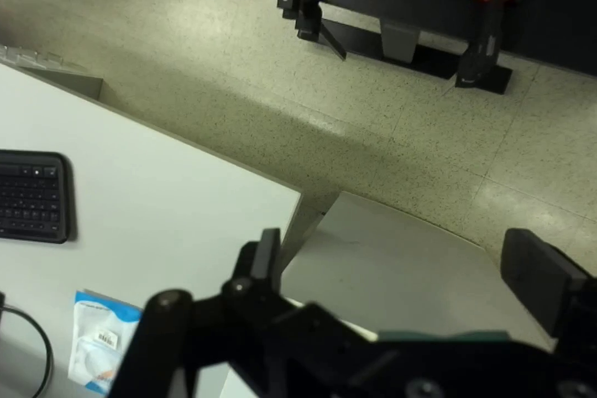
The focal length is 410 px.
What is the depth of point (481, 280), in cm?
88.6
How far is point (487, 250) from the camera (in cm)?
122.7
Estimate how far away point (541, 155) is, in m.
1.144
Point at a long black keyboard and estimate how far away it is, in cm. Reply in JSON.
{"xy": [14, 180], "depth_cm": 68.4}
